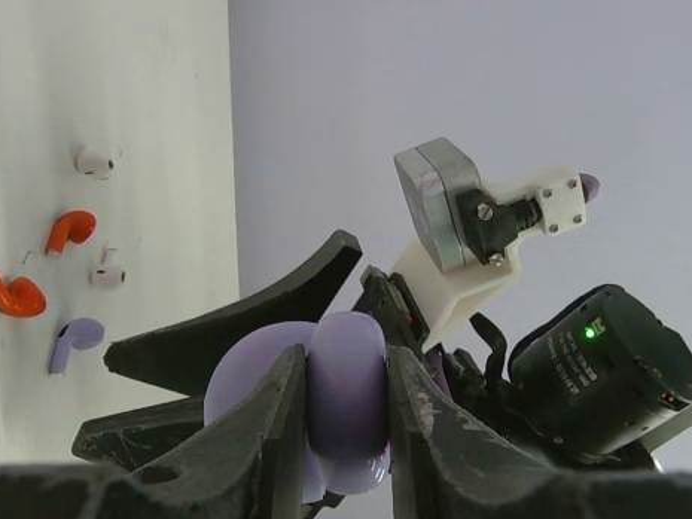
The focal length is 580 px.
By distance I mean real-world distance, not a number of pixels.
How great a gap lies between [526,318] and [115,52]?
644 mm

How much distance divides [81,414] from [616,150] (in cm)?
75.7

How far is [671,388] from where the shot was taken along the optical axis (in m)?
0.211

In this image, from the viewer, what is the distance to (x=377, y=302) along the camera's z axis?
0.749 ft

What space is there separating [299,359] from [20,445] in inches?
6.19

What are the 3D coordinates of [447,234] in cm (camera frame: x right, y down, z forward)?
(3.6, -0.9, 20.7)

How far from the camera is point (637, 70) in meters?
0.790

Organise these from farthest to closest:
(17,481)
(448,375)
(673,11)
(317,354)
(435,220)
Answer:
(673,11) > (448,375) > (435,220) > (317,354) > (17,481)

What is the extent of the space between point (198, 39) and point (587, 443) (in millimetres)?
491

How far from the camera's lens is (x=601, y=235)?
0.807 m

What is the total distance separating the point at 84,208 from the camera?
0.953ft

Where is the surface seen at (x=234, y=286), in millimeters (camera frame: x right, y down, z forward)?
(-135, 33, 706)

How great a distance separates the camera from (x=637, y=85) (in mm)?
792

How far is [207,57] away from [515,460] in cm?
58.6

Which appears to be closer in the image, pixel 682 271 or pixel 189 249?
pixel 189 249

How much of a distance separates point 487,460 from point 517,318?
770 millimetres

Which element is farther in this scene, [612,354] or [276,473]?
[612,354]

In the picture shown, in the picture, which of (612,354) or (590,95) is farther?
(590,95)

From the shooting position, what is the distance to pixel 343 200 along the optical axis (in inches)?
31.28

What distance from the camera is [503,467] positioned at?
0.074 metres

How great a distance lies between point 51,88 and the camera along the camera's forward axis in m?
0.262

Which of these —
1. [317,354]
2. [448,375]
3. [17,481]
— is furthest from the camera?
[448,375]

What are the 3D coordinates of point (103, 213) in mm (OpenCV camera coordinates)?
(-131, -25, 316)
